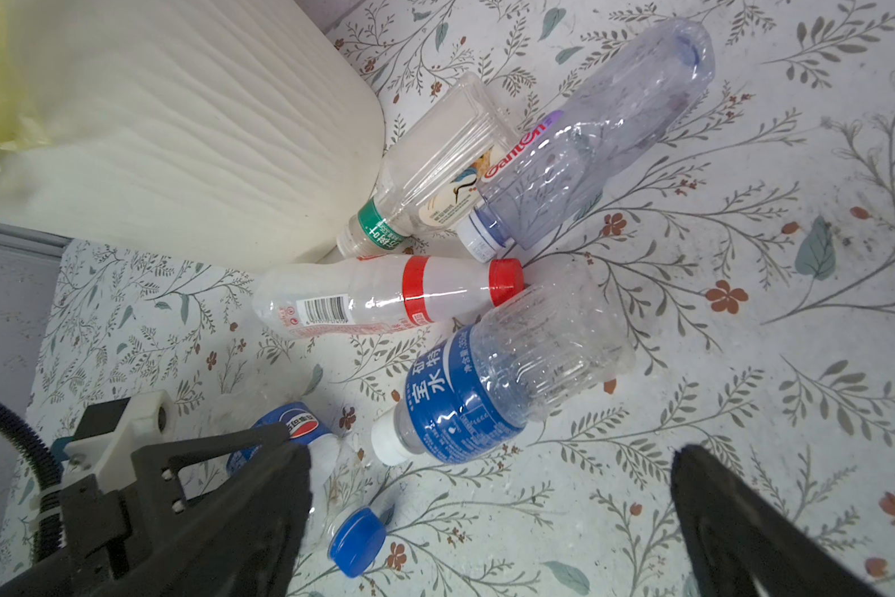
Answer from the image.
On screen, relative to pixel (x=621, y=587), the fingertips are higher.
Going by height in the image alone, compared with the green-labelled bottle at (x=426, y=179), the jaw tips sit lower.
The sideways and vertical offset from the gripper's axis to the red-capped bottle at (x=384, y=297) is 0.072 m to the left and 0.052 m down.
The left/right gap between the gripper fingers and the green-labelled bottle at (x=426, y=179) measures 0.044 m to the left.
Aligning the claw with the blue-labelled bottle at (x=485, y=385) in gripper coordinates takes 0.003 m to the left and 0.058 m down.
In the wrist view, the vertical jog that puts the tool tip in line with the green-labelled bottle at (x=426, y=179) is 0.012 m up.
